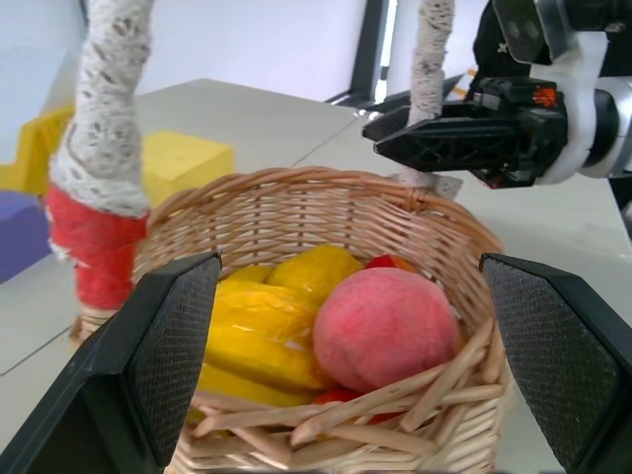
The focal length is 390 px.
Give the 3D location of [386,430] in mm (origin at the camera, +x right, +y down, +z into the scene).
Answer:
(19, 53, 107)

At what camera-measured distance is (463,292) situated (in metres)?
0.219

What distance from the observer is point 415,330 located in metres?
0.156

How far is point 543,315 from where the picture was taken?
0.250ft

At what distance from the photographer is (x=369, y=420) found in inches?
4.38

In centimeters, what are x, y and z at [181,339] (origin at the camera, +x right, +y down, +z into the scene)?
(-2.7, 2.0, 7.7)

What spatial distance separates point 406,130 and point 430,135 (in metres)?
0.012

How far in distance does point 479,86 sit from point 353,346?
0.174m

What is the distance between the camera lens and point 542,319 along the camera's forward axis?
7.6 centimetres

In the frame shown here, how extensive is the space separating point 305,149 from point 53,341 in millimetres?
385

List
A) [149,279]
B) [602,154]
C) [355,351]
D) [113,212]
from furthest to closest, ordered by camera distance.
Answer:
[602,154] → [355,351] → [113,212] → [149,279]

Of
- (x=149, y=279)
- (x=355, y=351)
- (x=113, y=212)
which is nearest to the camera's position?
(x=149, y=279)

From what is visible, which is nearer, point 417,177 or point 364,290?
point 364,290

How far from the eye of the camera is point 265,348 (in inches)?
6.77

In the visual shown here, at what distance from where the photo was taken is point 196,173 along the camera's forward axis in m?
0.378

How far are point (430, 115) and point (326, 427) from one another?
167mm

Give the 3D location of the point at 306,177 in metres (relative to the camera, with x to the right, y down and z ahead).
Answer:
(-0.006, -0.041, 0.262)

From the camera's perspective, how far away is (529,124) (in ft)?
0.614

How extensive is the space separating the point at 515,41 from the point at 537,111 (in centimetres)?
3.8

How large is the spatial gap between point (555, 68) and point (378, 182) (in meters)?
0.109

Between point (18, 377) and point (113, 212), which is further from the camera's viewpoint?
point (18, 377)

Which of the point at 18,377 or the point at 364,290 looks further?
the point at 18,377

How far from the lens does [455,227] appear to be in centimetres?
21.9
